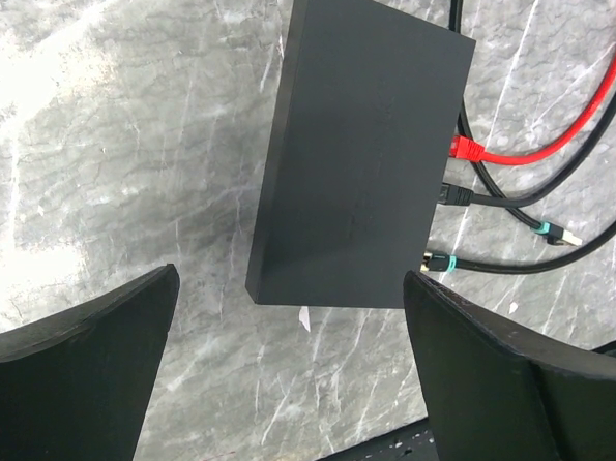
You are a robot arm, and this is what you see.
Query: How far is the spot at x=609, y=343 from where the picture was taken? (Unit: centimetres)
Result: Its depth is about 38.7 centimetres.
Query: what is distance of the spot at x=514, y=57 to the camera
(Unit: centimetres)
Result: Roughly 26.3 centimetres.
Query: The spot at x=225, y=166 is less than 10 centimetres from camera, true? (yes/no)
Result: no
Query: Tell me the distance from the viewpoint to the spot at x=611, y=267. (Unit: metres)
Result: It's roughly 0.357 metres from the lens.
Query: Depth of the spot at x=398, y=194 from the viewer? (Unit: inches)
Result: Maybe 8.8 inches.
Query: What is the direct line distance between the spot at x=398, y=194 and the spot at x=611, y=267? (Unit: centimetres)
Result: About 26.2 centimetres apart.
